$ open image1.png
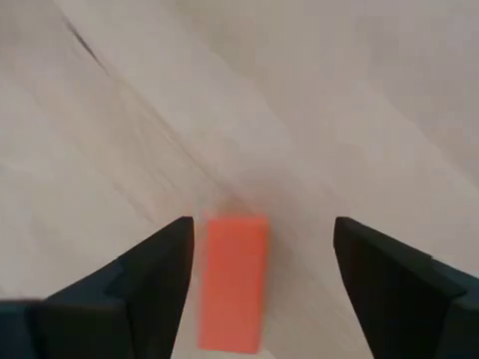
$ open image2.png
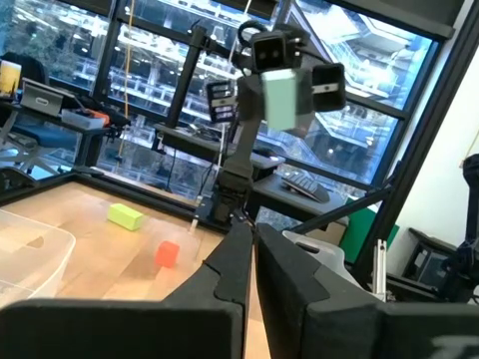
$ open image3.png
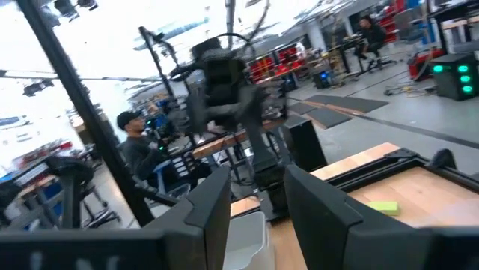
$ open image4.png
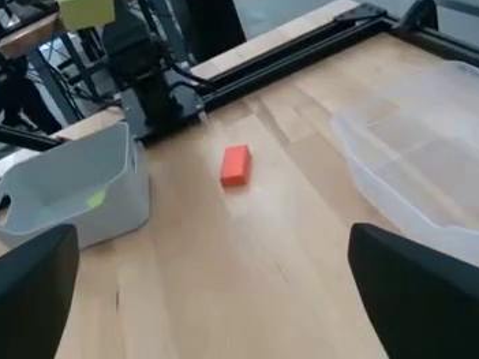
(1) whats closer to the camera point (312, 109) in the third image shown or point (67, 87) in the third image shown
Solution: point (67, 87) in the third image shown
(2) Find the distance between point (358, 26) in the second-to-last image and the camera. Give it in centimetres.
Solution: 531.1 cm
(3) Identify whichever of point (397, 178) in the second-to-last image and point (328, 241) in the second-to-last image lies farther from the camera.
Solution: point (397, 178) in the second-to-last image
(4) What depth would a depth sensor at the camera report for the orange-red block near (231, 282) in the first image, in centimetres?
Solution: 13.7 cm
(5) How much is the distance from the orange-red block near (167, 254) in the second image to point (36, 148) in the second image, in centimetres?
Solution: 280.1 cm
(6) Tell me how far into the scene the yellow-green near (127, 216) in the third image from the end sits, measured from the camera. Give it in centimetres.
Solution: 61.4 cm
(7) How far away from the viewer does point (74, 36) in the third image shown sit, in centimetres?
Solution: 366.8 cm
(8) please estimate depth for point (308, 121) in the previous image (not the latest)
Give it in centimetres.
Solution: 248.6 cm
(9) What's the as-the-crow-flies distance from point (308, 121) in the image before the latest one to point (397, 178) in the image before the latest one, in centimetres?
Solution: 191.9 cm
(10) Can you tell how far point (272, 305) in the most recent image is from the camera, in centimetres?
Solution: 39.6 cm
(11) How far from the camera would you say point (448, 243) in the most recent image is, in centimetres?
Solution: 33.9 cm
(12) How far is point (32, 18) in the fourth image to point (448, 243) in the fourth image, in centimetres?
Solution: 189.7 cm
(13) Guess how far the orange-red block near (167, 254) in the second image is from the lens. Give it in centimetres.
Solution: 53.3 cm
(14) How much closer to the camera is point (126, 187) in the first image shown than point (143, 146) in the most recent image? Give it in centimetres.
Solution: 50.4 cm
